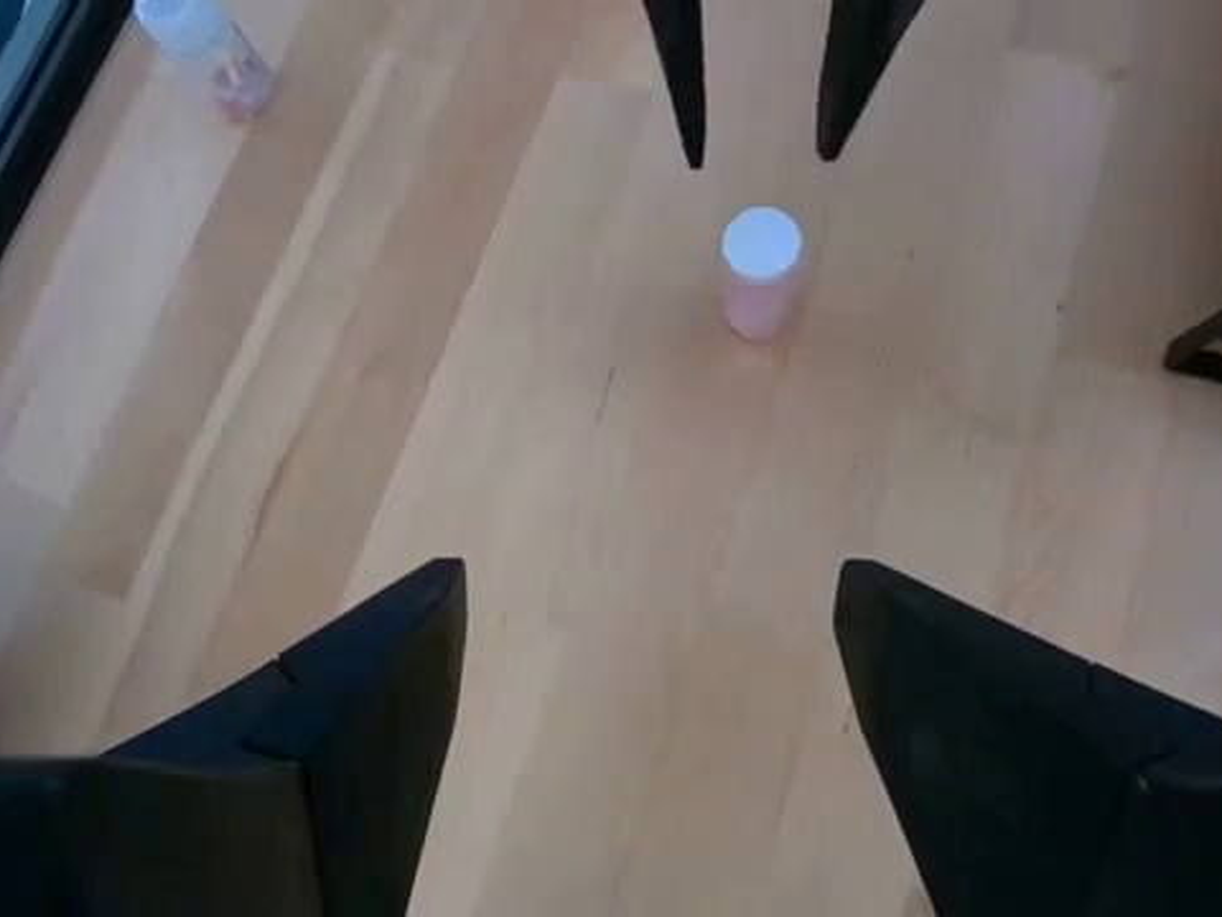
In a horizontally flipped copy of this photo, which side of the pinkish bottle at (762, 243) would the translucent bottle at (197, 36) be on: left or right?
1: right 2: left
1
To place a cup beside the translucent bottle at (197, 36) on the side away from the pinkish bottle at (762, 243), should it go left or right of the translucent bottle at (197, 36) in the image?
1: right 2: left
2
